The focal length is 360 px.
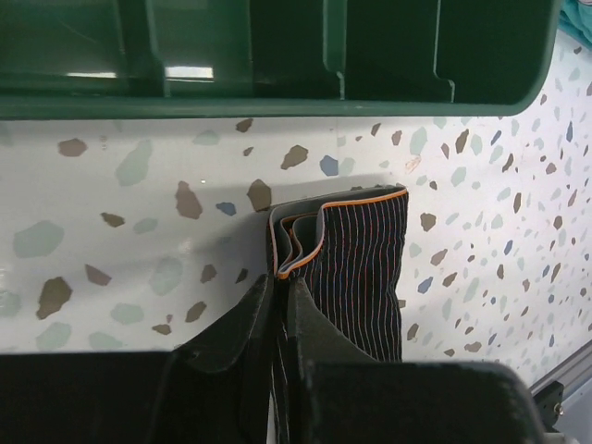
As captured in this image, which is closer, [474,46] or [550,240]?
[474,46]

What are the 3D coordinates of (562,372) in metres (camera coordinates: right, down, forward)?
(0.376, 0.212, 0.514)

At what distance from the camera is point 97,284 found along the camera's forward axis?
17.1cm

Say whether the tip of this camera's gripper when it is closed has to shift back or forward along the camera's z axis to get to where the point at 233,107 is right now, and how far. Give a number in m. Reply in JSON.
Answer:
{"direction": "back", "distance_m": 0.048}

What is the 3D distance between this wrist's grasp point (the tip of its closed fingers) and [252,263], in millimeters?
67

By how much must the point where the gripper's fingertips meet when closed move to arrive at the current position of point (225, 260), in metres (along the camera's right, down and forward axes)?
(-0.035, -0.005, 0.054)

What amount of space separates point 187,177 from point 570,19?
0.349 m

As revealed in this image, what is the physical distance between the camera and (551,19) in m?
0.170

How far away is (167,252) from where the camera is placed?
185 mm

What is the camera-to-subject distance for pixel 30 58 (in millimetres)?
139

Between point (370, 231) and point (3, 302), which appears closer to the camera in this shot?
point (3, 302)

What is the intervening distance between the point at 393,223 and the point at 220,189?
109 mm

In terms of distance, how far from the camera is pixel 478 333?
36.8 cm

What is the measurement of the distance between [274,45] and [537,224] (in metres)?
0.350

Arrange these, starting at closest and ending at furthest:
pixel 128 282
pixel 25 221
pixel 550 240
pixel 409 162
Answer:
pixel 25 221
pixel 128 282
pixel 409 162
pixel 550 240

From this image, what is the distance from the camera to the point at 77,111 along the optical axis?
82 mm

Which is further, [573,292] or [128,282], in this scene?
[573,292]

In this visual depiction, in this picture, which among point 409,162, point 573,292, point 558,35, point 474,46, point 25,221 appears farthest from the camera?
point 573,292

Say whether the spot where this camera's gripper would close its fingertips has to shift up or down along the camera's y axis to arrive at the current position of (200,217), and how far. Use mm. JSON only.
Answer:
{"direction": "up", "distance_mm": 28}

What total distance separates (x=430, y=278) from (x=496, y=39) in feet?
0.605

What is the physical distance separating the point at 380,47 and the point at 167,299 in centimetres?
17.2

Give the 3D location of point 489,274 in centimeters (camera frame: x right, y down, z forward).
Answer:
(18.5, 4.8, 35.2)

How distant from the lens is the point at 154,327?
0.623ft

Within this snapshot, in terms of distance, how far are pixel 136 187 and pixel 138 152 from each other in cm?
1.6

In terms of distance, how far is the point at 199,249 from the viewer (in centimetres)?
19.3

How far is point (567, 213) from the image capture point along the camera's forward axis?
16.15 inches

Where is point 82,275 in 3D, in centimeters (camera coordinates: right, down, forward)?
(-10.2, 2.3, 16.6)
